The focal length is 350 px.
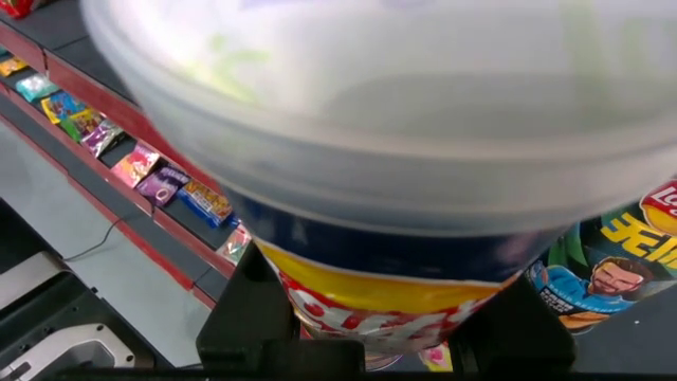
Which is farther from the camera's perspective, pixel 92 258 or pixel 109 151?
pixel 92 258

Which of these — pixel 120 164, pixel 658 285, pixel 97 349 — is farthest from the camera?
pixel 120 164

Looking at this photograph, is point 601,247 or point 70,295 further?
point 70,295

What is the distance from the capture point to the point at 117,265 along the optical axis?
4.156 ft

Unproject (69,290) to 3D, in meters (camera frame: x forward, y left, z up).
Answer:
(0.446, 0.346, -0.129)

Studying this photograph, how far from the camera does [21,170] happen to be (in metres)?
1.51

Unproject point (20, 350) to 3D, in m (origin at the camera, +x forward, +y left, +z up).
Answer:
(0.392, 0.357, -0.181)

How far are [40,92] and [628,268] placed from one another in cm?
146.7

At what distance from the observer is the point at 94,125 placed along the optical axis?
39.66 inches

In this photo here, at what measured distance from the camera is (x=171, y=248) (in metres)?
1.22

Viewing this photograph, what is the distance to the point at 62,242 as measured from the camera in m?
1.32

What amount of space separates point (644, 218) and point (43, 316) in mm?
586

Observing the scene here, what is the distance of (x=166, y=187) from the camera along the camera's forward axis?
87.6 centimetres

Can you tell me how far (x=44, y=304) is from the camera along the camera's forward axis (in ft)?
1.41

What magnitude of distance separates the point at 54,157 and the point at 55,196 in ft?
0.58

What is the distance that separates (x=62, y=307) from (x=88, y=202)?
3.900ft

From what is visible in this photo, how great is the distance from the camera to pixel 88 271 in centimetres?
126.4

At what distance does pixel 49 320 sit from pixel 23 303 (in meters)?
0.04

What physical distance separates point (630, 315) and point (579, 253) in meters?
0.11

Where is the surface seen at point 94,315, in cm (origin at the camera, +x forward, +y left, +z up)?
(42.7, 30.0, -15.5)

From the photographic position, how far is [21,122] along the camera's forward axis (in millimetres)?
1565

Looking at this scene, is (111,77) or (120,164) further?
(120,164)

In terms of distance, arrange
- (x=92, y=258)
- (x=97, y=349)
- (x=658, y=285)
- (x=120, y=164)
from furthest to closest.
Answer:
(x=92, y=258) → (x=120, y=164) → (x=97, y=349) → (x=658, y=285)
